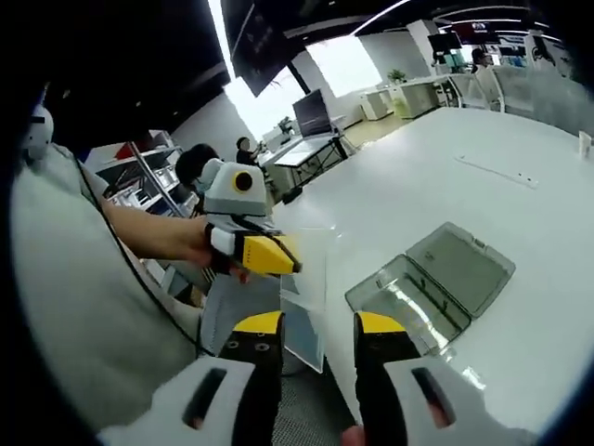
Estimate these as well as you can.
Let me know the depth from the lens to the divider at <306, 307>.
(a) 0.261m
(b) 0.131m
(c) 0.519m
(b)
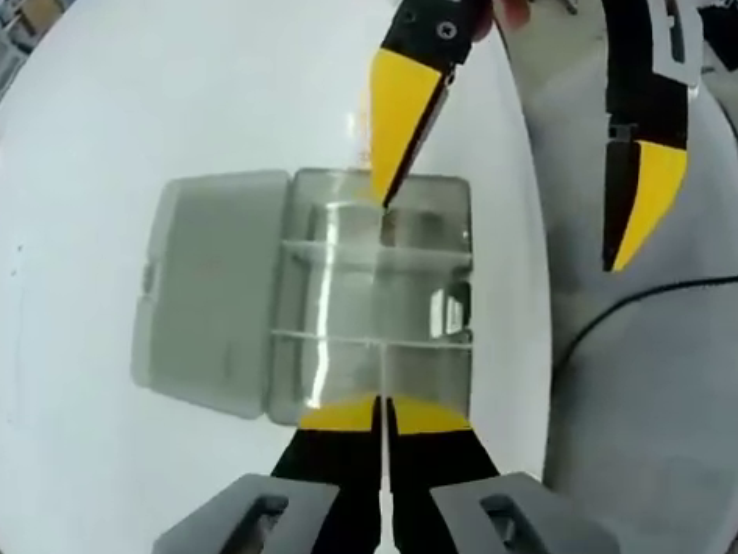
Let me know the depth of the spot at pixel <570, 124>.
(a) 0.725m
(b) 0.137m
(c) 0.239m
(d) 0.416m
(c)
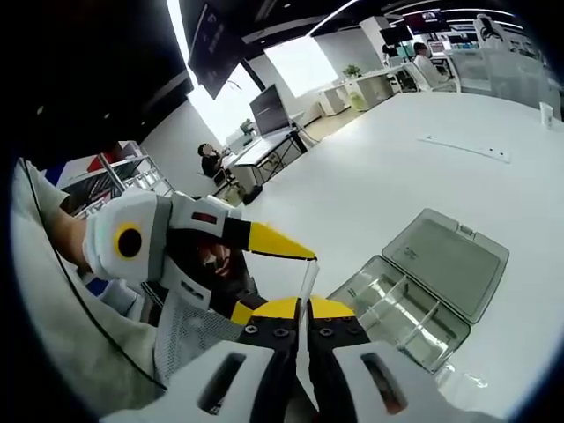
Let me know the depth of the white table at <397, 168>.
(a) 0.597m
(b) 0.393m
(b)
